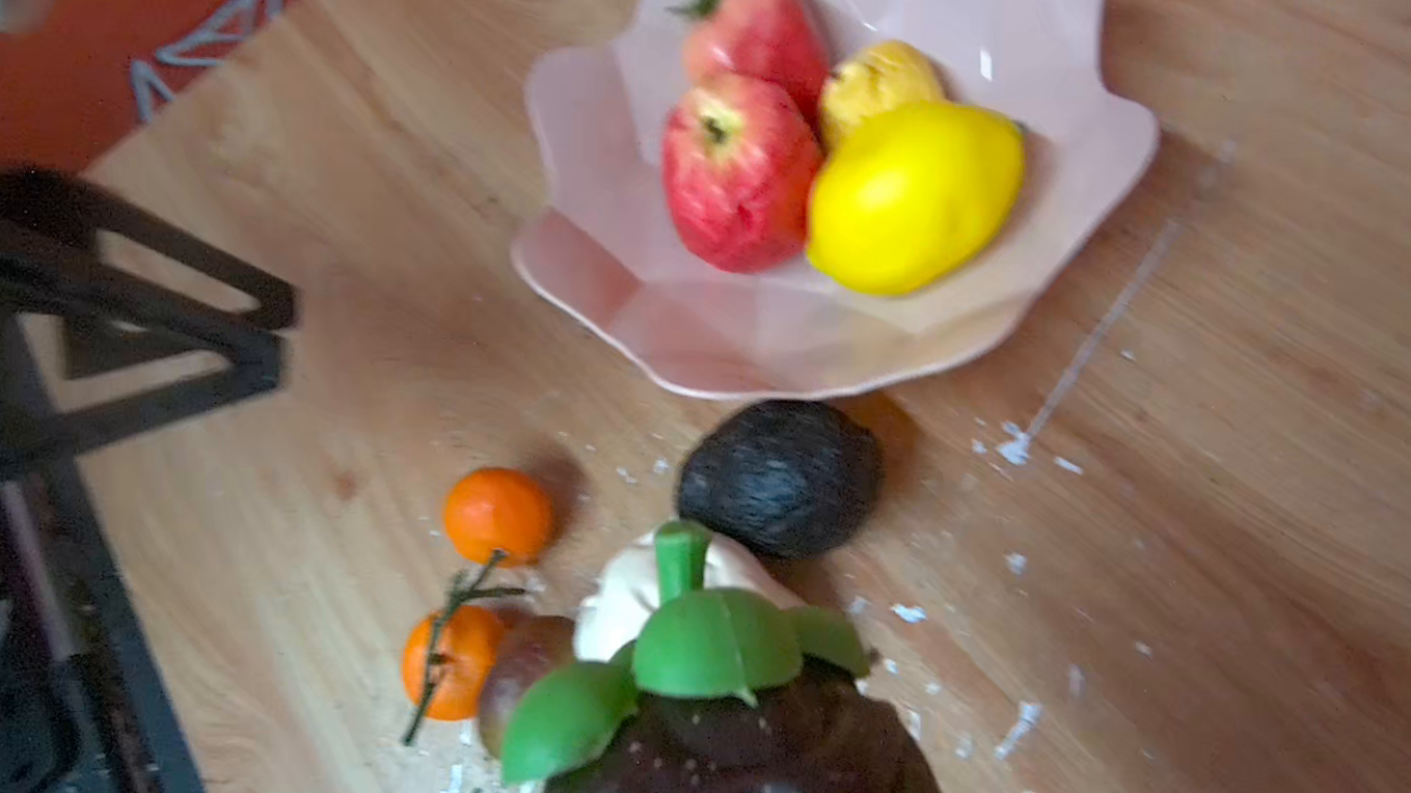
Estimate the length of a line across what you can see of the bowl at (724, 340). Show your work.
True size ≈ 24.4 cm
Opposite edges: (531, 218), (1101, 68)
Size in the image = √((1101 − 531)² + (218 − 68)²) = 589 px
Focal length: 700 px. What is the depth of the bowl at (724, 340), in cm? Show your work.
Depth = focal length × true size ÷ size in the image = 700 × 24.4 ÷ 589 = 29.0 cm
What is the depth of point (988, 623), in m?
0.266
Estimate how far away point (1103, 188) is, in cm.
25.2
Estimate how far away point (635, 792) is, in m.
0.072
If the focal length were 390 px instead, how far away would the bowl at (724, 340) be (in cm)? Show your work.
Depth = focal length × true size ÷ size in the image = 390 × 24.4 ÷ 589 = 16.2 cm
